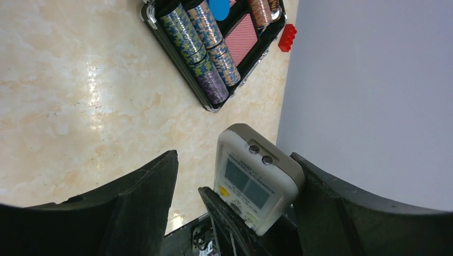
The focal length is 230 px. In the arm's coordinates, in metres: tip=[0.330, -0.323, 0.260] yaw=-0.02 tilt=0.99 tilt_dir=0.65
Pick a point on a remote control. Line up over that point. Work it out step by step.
Remote control: pixel (256, 181)
Spot straight below the gripper: (86, 104)
Offset right in the picture ~ -0.017 m (measured in the arm's xy plane; from this camera angle, the point appears right of the landing spot)
Offset up in the picture ~ 0.003 m
Picture right, in the arm's axes = (cos(yaw), sin(yaw)) = (cos(-0.02), sin(-0.02)) = (1.000, -0.020)
Picture up, in the arm's axes = (-sin(yaw), cos(yaw)) = (0.020, 1.000)
Move = offset right * picture right + offset up * picture up = -0.017 * (1.000, -0.020) + 0.003 * (0.020, 1.000) = (-0.017, 0.003) m
New position = tip + move = (0.330, -0.323) + (-0.017, 0.003) = (0.313, -0.320) m
Distance to move = sqrt((-0.017)**2 + 0.003**2) = 0.017 m
Already lined up (within 0.02 m)? 0.017 < 0.02, so yes
